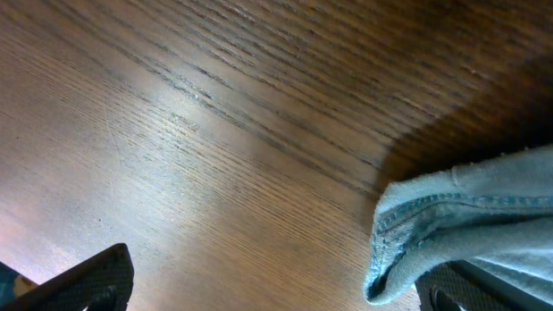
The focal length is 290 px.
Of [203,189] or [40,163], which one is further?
[40,163]

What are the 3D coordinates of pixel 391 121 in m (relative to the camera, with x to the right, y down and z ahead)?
(0.030, -0.009, 0.076)

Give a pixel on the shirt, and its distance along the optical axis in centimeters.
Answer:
[454,226], 8.1 centimeters

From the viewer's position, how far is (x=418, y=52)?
65 mm

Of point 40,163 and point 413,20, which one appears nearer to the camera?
point 413,20

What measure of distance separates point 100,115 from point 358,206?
111 millimetres

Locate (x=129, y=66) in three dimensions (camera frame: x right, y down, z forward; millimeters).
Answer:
(-52, -31, 100)

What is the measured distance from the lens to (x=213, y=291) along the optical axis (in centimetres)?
17.7

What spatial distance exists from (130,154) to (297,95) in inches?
3.41

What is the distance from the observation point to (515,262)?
0.08 meters

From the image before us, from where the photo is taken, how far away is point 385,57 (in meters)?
0.07

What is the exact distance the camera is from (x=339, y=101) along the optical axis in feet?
0.26

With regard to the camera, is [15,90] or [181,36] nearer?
[181,36]

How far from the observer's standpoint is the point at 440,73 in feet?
0.22

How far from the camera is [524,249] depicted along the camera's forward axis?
73 millimetres

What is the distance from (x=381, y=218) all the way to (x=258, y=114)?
5.0cm

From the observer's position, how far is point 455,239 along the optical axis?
3.11 inches

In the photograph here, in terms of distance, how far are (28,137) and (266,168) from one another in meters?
0.14
